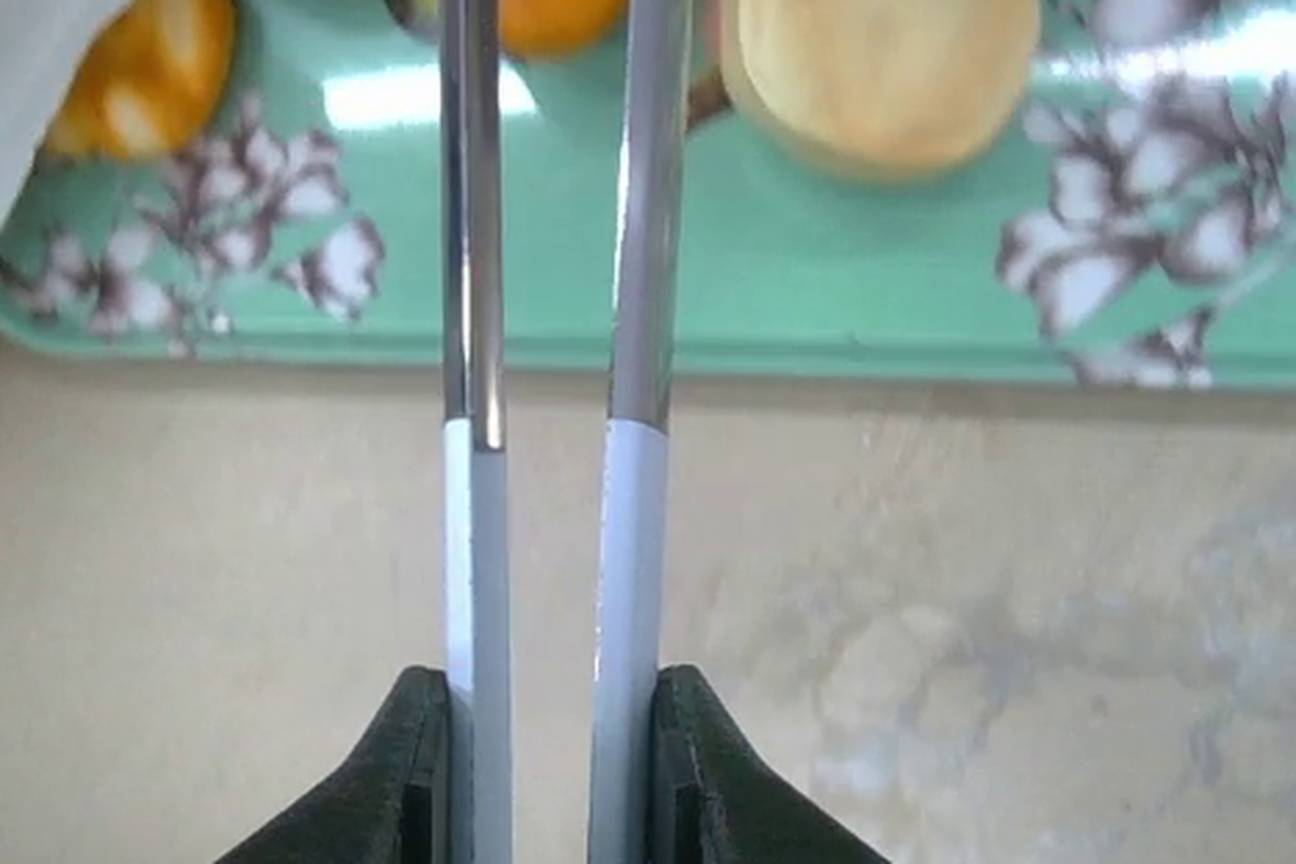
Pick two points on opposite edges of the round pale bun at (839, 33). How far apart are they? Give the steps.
True size ≈ 7.5 cm
Edges: (718, 33), (1037, 33)
Size in the image = 1037 − 718 = 319 px
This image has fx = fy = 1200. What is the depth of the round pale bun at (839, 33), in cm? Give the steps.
Depth = focal length × true size / size in the image = 1200 × 7.5 / 319 = 28.2 cm
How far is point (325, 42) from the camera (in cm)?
35.2
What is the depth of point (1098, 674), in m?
0.321
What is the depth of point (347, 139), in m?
0.352
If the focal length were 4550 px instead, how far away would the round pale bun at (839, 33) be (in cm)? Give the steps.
Depth = focal length × true size / size in the image = 4550 × 7.5 / 319 = 107.0 cm
